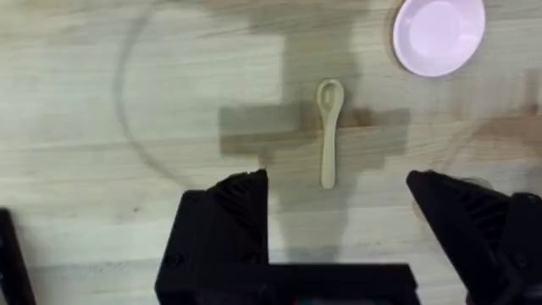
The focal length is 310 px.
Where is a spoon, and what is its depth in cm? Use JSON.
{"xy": [329, 131], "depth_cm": 30.4}
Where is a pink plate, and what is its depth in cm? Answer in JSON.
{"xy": [439, 36], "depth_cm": 27.7}
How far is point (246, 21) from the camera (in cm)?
27.1
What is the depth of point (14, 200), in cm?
31.7
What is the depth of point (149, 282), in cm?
35.7
